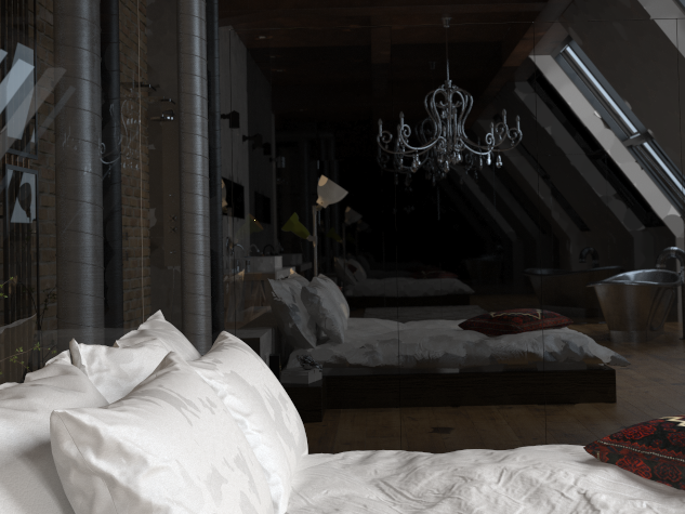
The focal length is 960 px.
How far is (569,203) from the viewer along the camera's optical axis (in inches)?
172

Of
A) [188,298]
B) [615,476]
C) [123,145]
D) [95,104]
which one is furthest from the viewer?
[188,298]

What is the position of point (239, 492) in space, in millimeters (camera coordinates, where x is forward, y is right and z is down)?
(1624, -171, 392)

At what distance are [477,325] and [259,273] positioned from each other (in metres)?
1.03

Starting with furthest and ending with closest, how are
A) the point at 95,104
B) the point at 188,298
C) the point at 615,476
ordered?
the point at 188,298 → the point at 95,104 → the point at 615,476

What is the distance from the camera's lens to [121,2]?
10.8 ft

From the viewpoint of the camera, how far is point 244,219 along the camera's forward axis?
4427 millimetres

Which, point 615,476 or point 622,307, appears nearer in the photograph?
point 615,476

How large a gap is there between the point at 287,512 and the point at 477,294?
2406mm

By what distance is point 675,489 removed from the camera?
233 centimetres

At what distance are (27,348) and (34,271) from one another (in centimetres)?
20

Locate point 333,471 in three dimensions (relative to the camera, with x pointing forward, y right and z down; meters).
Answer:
(2.47, -0.02, 0.54)

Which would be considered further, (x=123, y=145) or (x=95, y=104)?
(x=123, y=145)

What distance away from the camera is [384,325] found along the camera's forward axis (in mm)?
4411

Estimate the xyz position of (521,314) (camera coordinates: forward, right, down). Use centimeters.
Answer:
(439, 82, 26)

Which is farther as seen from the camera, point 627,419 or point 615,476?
point 627,419

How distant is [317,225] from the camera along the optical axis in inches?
174

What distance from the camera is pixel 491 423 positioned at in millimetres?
4399

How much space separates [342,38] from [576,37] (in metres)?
1.08

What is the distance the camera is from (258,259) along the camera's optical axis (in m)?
4.43

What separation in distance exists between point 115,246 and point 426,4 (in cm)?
201

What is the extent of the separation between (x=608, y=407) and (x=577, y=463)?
202 cm

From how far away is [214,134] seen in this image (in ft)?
14.5
